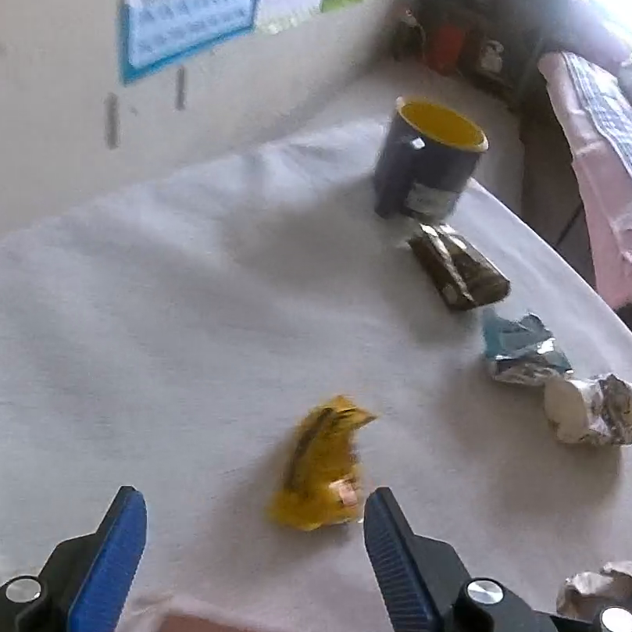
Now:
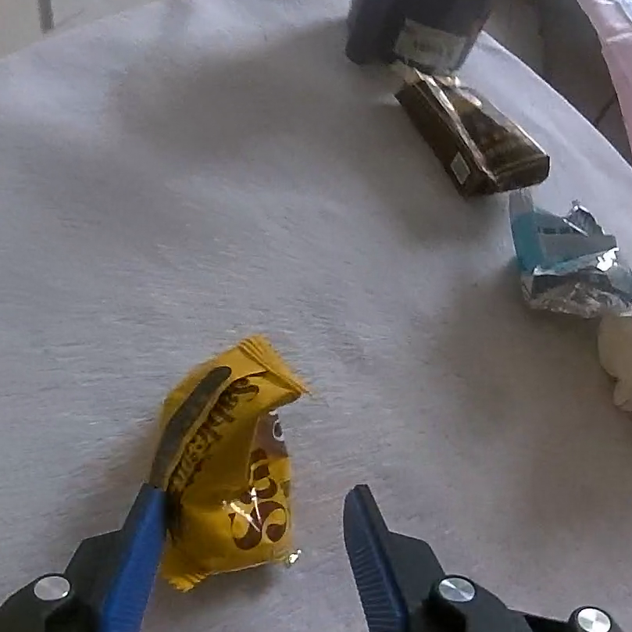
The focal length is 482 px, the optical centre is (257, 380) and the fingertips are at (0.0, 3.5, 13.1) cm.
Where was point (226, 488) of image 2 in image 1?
[335, 468]
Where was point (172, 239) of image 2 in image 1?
[275, 337]
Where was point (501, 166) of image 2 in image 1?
[477, 290]
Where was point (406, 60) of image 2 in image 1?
[414, 213]
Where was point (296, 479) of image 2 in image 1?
[360, 477]
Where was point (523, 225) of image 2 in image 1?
[489, 328]
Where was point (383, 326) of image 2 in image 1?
[404, 394]
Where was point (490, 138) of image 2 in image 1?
[470, 272]
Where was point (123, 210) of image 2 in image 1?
[241, 316]
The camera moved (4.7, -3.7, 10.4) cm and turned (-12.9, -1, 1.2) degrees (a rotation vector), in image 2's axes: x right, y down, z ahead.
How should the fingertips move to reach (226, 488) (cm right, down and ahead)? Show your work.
Match in image 1: (335, 468)
Lens distortion: small
Without the rotation = (335, 468) rotated by (12.9, 1, -1.2) degrees = (343, 357)
Parallax in y = 357 − 488 = -131 px
Pixels from centre = 357 − 380 = -23 px
Depth = (focal length × move down − pixels from centre × move ahead) ÷ parallax = (482 × (-3.7) − (-23) × 10.4) ÷ (-131) = (-1783.4 − (-239.2)) ÷ (-131) = -1544.2 ÷ (-131) = 11.8 cm
Right of the camera = (x − centre x) × depth ÷ focal length = (226 − 257) × 11.8 ÷ 482 = -0.8 cm
Down from the camera = (y − centre y) × depth ÷ focal length = (488 − 380) × 11.8 ÷ 482 = 2.6 cm
From the fingertips = (right, down, depth) − fingertips = (-0.8, 2.6, 11.8) − (0.0, 3.5, 13.1) = (-0.8, -0.9, -1.3) cm
Would closing now pinch that exact spot? maybe
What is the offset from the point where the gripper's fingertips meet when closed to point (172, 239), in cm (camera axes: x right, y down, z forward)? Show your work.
Match in image 1: (275, 337)
Lens distortion: small
Without the rotation = (275, 337) rotated by (12.9, 1, -1.2) degrees = (282, 223)
Parallax in x = 282 − 172 = 110 px
Pixels from centre = 282 − 257 = 25 px
Depth = (focal length × move right − pixels from centre × move ahead) ÷ parallax = (482 × 4.7 − 25 × 10.4) ÷ 110 = (2265.4 − 260) ÷ 110 = 2005.4 ÷ 110 = 18.2 cm
Right of the camera ≈ -3.4 cm
Down from the camera ≈ -5.6 cm
From the fingertips = (right, down, depth) − fingertips = (-3.4, -5.6, 18.2) − (0.0, 3.5, 13.1) = (-3.4, -9.1, 5.1) cm
Would closing now pinch that exact spot? no
